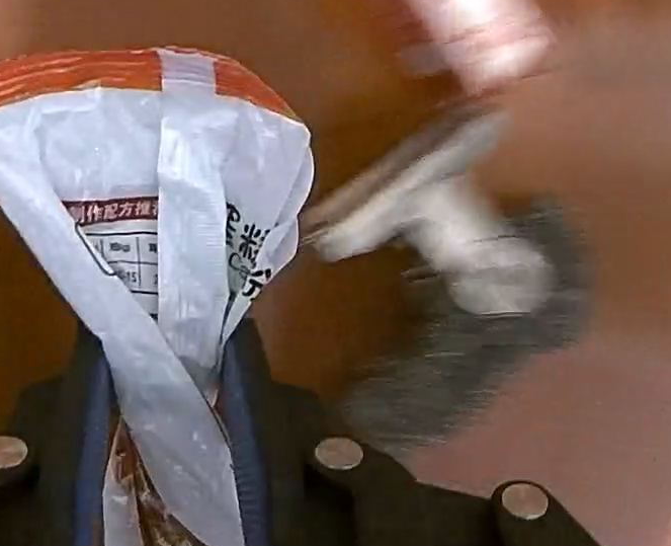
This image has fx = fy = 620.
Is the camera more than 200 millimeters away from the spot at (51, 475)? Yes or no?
No
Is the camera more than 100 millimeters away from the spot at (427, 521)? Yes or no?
No
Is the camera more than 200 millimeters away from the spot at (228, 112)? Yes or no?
No
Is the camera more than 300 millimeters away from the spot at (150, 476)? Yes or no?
No
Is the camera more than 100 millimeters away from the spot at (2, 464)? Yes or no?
No
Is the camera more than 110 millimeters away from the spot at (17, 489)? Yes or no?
No
